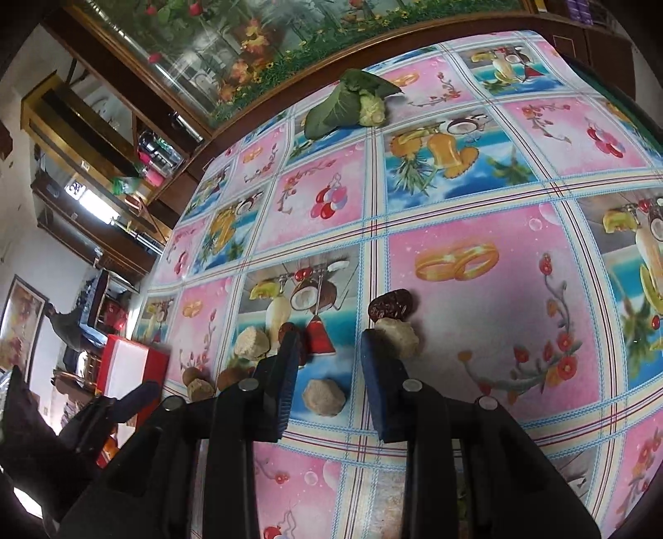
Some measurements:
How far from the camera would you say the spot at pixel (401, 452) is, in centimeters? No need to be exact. 10
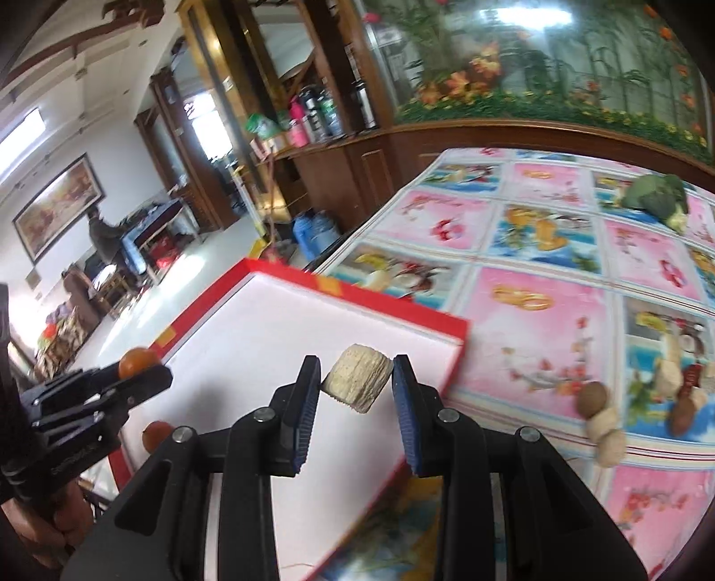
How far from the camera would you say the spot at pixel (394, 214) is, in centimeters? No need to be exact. 35
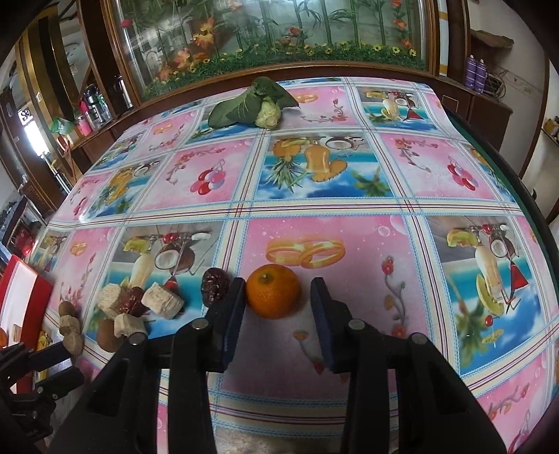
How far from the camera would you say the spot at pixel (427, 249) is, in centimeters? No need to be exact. 13
